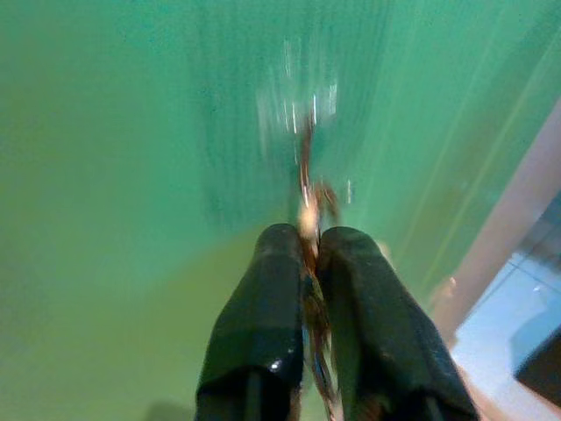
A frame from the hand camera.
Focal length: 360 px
At what distance from the camera does point <375, 121> appear? [mm] Format: JSON
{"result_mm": 115}

At what distance from the camera does point <366, 309> appear? [mm] Format: JSON
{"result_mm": 64}

At what distance from the camera does point <312, 264> appear? [mm] Format: JSON
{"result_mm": 98}

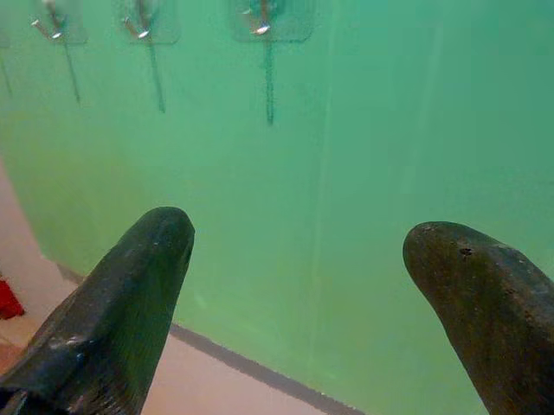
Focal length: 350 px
At what distance from the camera does point <485, 235> appear? [mm] Format: JSON
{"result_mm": 80}

At what distance from the camera does point <112, 103> appear? [mm] Format: JSON
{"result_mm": 297}

At what distance from the camera does point <400, 164> appear? [mm] Format: JSON
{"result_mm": 196}

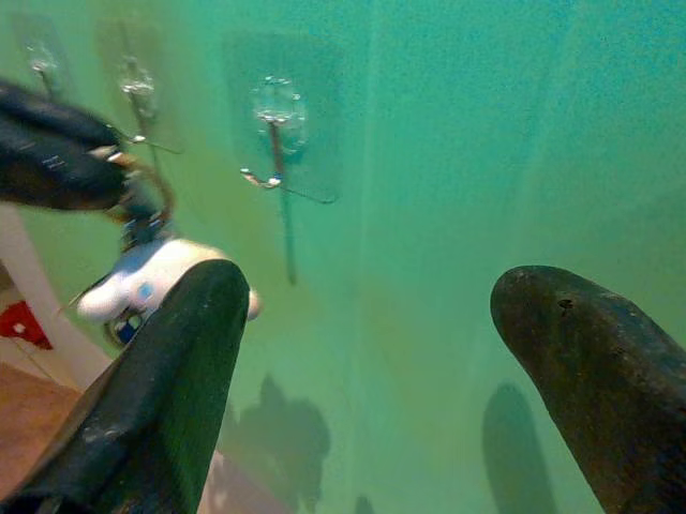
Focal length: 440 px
At what distance from the camera does point <300, 105> appear? [mm] Format: JSON
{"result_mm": 140}

At what distance from the camera does point <624, 281> appear? [mm] Format: JSON
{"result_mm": 98}

At what distance from the camera does point <347, 47> appear? [mm] Format: JSON
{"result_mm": 121}

